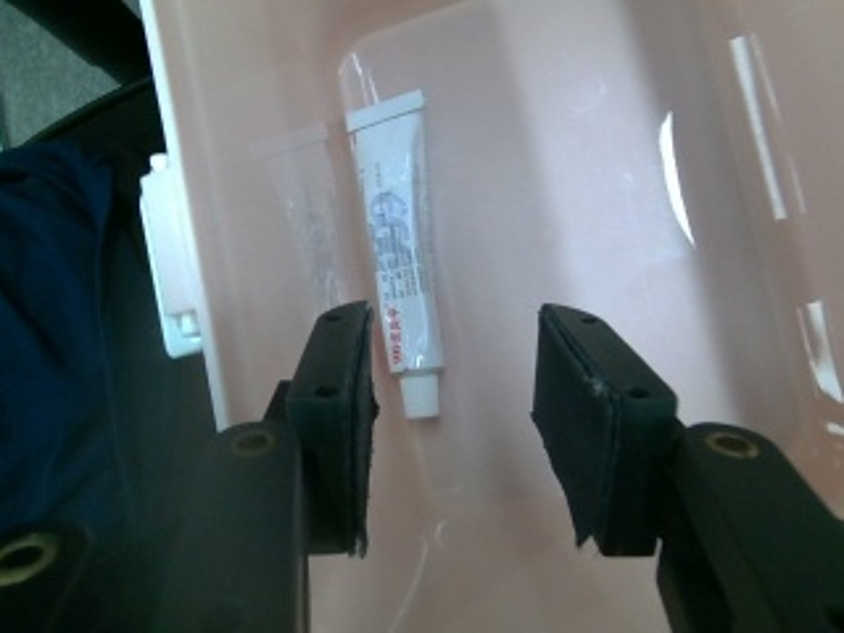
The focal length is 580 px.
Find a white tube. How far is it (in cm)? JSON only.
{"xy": [383, 125], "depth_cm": 23.3}
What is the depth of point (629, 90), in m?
0.217
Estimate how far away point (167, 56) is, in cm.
12.6
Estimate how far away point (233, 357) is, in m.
0.126
